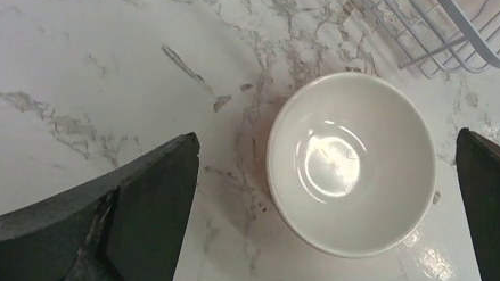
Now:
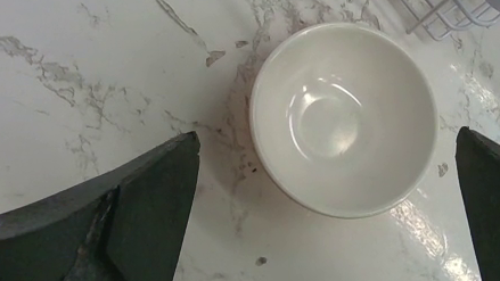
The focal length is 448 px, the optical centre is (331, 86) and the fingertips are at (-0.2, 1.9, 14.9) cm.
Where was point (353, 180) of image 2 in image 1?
[357, 217]
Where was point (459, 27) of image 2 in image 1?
[450, 69]
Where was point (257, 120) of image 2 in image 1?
[268, 160]
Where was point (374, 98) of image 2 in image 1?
[374, 137]
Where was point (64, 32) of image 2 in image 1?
[73, 84]
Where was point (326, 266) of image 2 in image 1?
out of view
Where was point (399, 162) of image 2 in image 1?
[400, 200]
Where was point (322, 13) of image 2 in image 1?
[321, 52]
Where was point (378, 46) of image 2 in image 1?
[378, 90]
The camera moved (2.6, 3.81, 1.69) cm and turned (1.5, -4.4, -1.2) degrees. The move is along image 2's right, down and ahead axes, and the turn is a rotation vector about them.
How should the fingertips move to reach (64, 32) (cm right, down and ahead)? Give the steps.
In image 1: (73, 84)
Lens distortion: small
Without the rotation = (73, 84) rotated by (-1.5, 4.4, 1.2) degrees = (117, 91)
Parallax in y = 91 - 32 = 59 px
Pixels from centre = 91 - 86 = 5 px
Depth = (focal length * move down - pixels from centre * move ahead) / parallax = (448 * 3.81 - 5 * 1.69) / 59 = (1706.88 - 8.45) / 59 = 1698.43 / 59 = 28.8 cm
Right of the camera ≈ -17.4 cm
Down from the camera ≈ -3.5 cm
From the fingertips = (right, down, depth) - fingertips = (-17.4, -3.5, 28.8) - (-0.2, 1.9, 14.9) = (-17.2, -5.4, 13.9) cm
Would closing now pinch that exact spot? no
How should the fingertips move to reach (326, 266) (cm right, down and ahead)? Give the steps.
In image 1: out of view, so can't triangulate
Depth ≈ 29.2 cm
Right of the camera = (x - centre x) * depth / focal length = (326 - 331) * 29.2 / 448 = -0.3 cm
Down from the camera = (y - centre y) * depth / focal length = (266 - 86) * 29.2 / 448 = 11.7 cm
From the fingertips = (right, down, depth) - fingertips = (-0.3, 11.7, 29.2) - (-0.2, 1.9, 14.9) = (-0.1, 9.8, 14.3) cm
Would closing now pinch that exact spot? no
